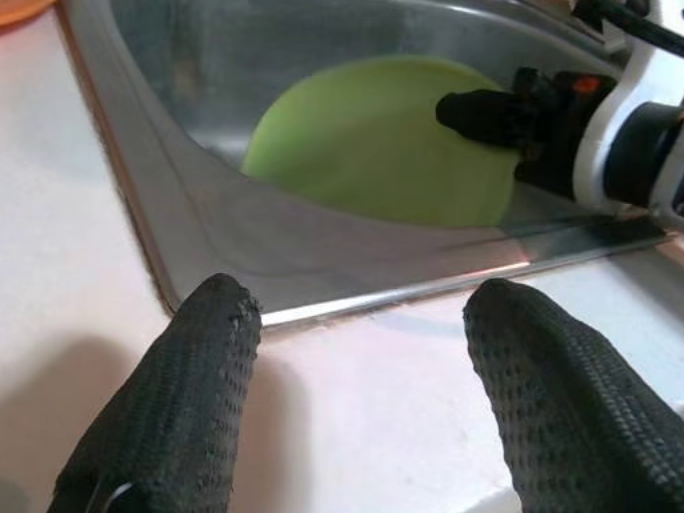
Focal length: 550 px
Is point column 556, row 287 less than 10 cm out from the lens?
no
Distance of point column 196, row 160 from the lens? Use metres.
0.210 m
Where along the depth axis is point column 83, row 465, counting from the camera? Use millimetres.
59 mm
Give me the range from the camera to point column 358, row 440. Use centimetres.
14.7 cm
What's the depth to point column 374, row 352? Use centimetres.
17.0 cm
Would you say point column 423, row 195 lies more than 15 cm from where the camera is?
yes
